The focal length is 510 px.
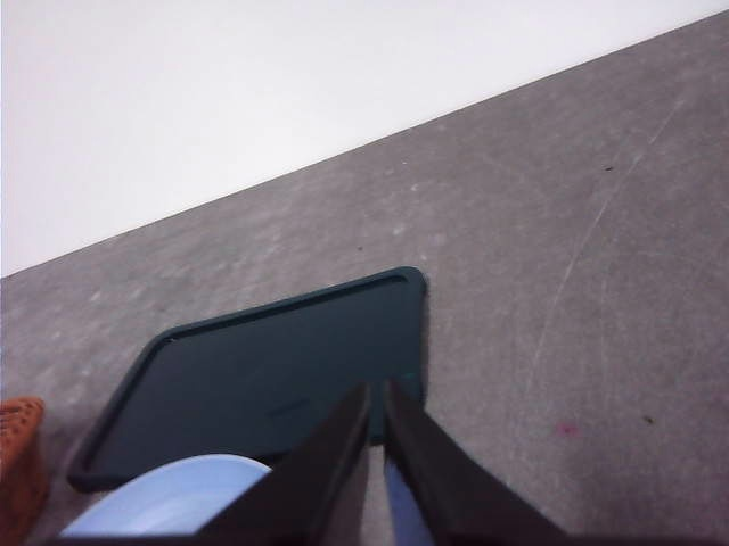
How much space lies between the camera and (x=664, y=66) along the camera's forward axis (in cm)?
55.5

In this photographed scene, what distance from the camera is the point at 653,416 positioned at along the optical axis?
0.244 metres

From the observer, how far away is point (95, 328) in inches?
22.37

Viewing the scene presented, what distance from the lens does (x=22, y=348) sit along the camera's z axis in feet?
1.974

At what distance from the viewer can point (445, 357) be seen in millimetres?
327

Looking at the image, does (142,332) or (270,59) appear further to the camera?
(270,59)

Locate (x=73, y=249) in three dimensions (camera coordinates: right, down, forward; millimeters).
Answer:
(-494, -36, 851)

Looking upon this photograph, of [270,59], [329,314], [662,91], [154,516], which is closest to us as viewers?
[154,516]

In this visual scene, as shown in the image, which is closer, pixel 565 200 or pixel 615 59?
pixel 565 200

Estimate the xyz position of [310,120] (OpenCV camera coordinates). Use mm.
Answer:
(-88, -210, 713)

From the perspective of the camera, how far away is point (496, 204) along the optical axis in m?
0.456

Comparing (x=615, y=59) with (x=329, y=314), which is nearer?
(x=329, y=314)

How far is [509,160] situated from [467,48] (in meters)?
0.221

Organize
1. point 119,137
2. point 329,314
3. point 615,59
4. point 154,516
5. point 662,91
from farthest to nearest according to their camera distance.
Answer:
1. point 119,137
2. point 615,59
3. point 662,91
4. point 329,314
5. point 154,516

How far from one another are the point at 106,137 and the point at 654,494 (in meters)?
0.780

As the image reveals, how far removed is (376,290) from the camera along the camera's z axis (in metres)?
0.409

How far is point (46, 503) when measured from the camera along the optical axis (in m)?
0.361

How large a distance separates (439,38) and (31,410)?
0.580 m

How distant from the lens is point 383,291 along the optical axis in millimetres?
404

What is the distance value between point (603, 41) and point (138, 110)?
2.028ft

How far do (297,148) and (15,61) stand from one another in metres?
0.389

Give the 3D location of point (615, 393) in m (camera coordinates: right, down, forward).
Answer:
(0.122, 0.061, 0.262)

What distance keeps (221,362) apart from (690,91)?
492mm
